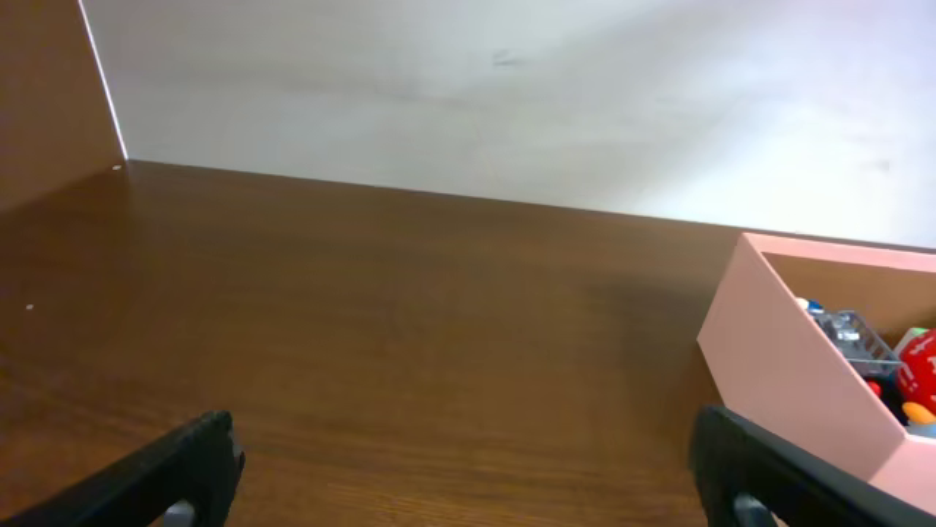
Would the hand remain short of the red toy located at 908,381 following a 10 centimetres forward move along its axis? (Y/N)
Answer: Y
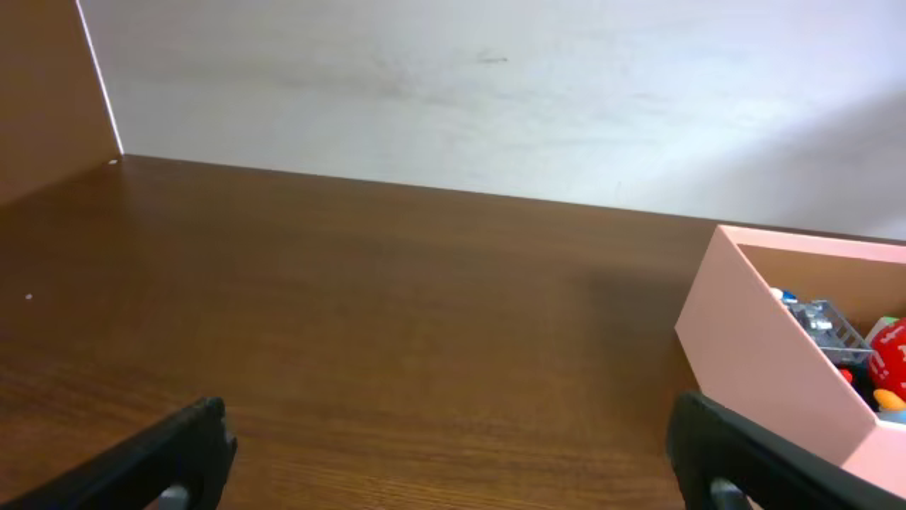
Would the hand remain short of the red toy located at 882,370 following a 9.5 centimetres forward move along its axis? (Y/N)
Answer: Y
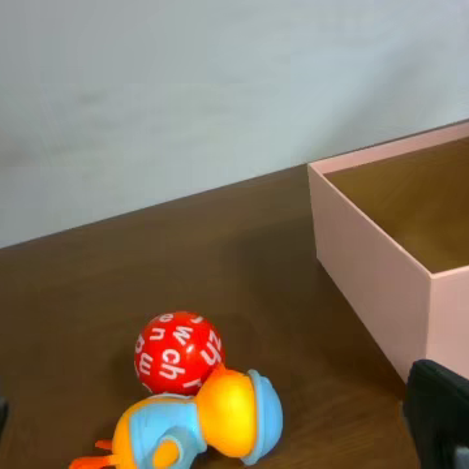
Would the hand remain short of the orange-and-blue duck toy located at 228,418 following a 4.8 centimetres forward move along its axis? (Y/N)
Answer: Y
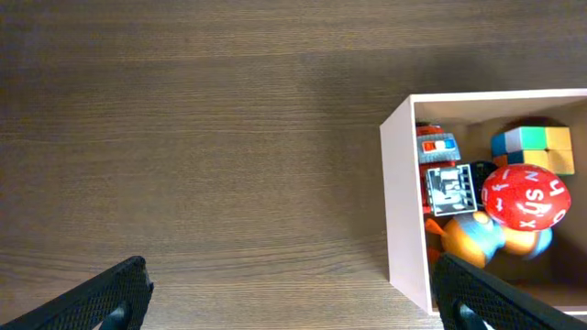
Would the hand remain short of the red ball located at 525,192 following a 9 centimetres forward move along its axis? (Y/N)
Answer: Y
